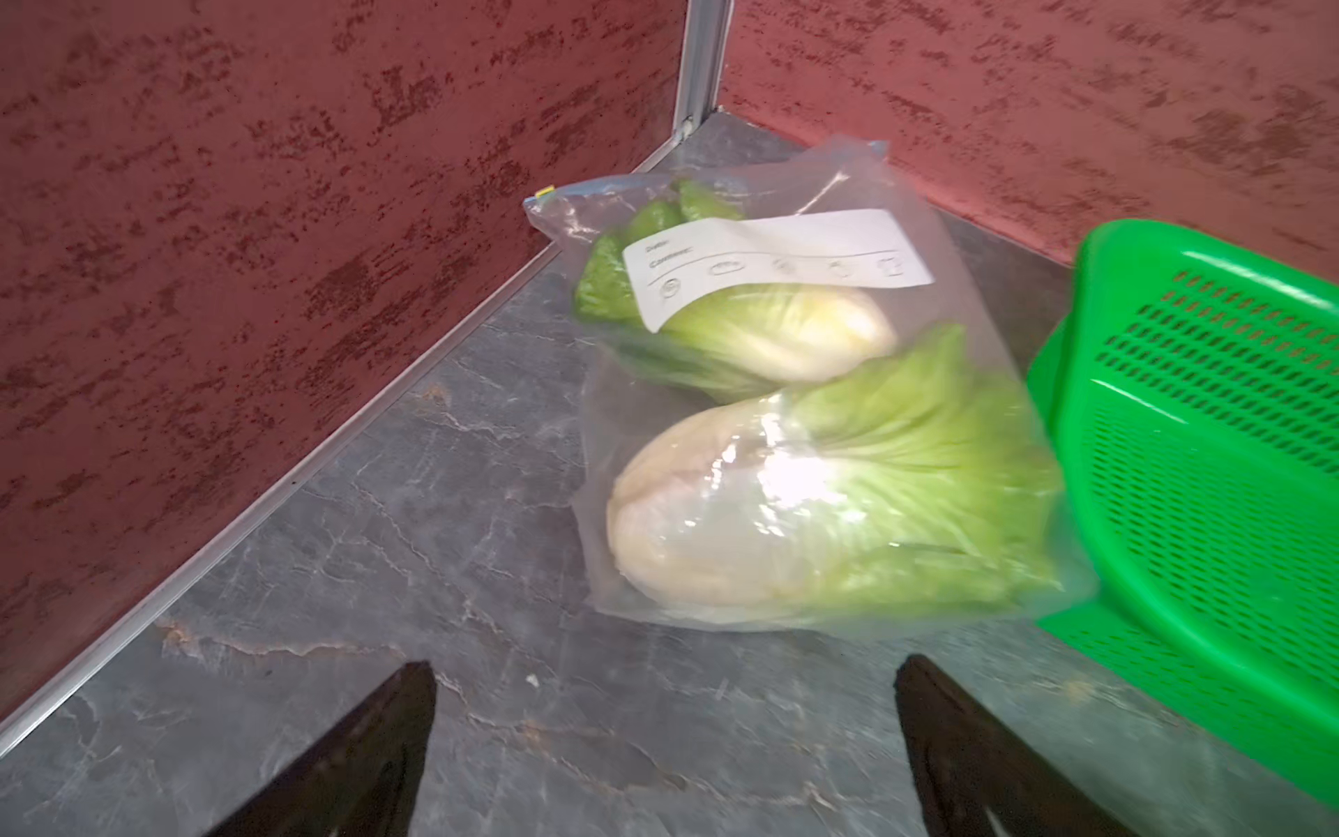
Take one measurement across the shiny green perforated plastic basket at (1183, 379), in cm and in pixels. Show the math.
True span: about 25.6 cm
Edge pixels: (1183, 229), (1183, 714)
Apparent span = 714 - 229 = 485 px
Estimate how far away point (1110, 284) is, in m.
0.297
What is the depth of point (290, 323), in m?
0.255
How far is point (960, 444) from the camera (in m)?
0.182
